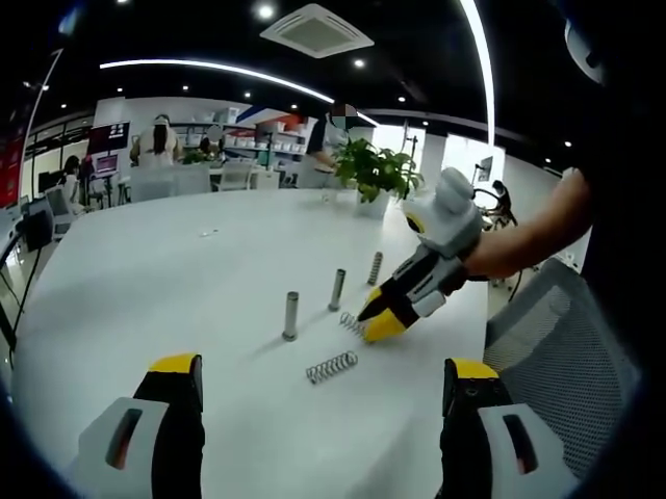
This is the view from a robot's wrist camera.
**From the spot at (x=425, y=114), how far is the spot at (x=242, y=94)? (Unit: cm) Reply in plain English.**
The spot at (x=242, y=94) lies at a distance from the spot at (x=425, y=114) of about 440.3 cm.

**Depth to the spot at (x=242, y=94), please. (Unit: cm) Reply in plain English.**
The camera is separated from the spot at (x=242, y=94) by 393.7 cm.

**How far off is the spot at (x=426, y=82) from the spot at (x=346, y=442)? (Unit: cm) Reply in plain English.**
The spot at (x=346, y=442) and the spot at (x=426, y=82) sit about 458.4 cm from each other.

